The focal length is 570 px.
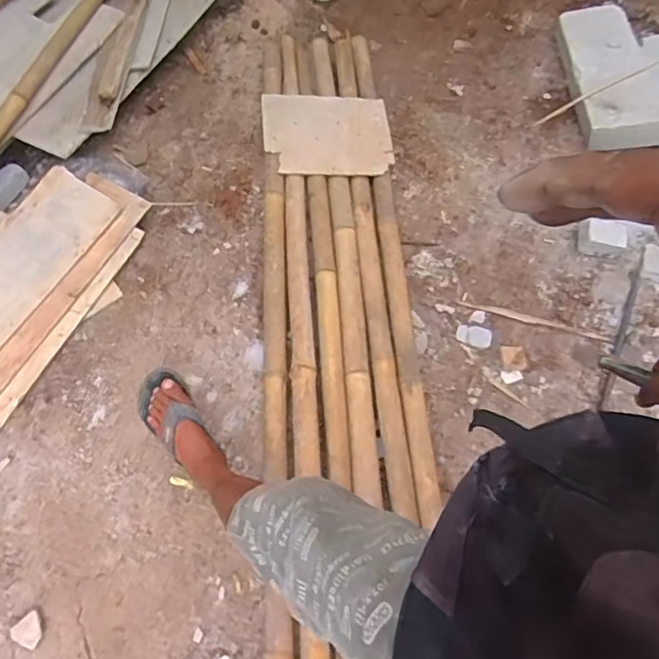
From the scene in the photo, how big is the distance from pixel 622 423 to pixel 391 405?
0.772 meters

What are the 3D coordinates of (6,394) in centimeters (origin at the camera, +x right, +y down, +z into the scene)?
(-68.7, 13.2, 118.4)

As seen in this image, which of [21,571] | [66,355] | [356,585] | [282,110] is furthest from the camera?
[282,110]

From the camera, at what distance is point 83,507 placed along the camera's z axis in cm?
116.9

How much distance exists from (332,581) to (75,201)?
1.125 m

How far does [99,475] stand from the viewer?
119.4cm

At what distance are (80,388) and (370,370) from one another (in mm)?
643

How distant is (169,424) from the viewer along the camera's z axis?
112.5cm

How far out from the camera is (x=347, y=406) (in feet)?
4.215

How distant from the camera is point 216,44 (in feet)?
6.028

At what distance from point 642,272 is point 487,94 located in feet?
2.394

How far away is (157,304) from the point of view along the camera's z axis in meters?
1.351

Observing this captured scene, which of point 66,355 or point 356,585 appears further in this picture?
point 66,355

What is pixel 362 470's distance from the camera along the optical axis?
123.9 cm

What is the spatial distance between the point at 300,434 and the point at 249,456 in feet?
0.401

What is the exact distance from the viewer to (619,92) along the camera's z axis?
1.687m

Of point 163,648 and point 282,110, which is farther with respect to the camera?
point 282,110

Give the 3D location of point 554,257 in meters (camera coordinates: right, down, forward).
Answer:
(0.595, -0.206, 1.581)

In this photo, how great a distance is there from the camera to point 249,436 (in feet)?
4.185

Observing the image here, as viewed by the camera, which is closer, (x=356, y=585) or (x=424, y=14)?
(x=356, y=585)

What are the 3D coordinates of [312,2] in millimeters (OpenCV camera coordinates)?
(-63, -1205, 1950)

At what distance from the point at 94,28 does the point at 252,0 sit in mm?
593

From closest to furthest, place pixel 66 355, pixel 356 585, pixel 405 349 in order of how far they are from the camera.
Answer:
pixel 356 585 < pixel 66 355 < pixel 405 349
